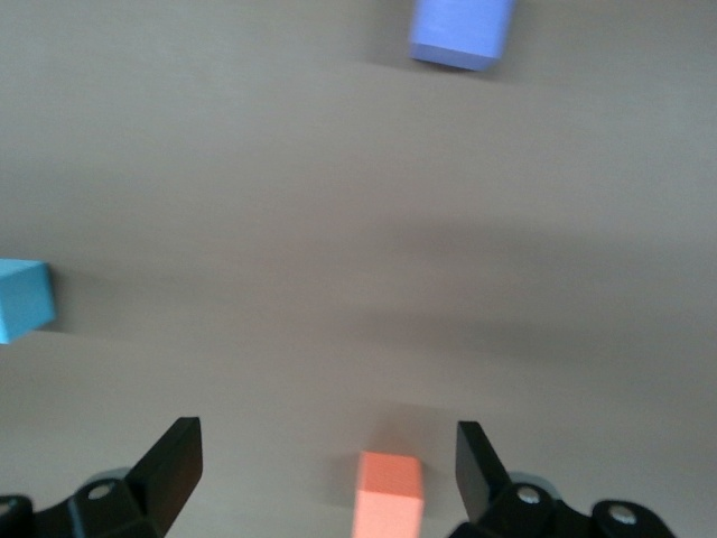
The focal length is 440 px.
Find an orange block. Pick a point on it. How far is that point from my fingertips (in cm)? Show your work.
Where the fingertips would meet: at (332, 428), depth ≈ 16.4 cm
Orange block: at (388, 493), depth ≈ 41.9 cm
Forward = object depth - fingertip depth = 41.9 - 16.4 = 25.5 cm
Right of the fingertips ≈ 3.7 cm
Down from the fingertips ≈ 15.7 cm
Distance = sqrt(forward^2 + right^2 + down^2) = sqrt(25.5^2 + 3.7^2 + 15.7^2) = 30.2 cm
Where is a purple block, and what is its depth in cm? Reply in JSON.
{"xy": [462, 30], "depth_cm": 29.6}
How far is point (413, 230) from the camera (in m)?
0.401
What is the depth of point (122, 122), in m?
0.383
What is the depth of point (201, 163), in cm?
39.0
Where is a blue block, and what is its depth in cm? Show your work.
Position in the image: (24, 298)
Edge pixels: (28, 260), (28, 333)
Span in pixels = 333 - 260 = 73 px
True span ≈ 7.0 cm
Depth = focal length * true span / span in pixels = 440 * 7.0 / 73 = 42.2 cm
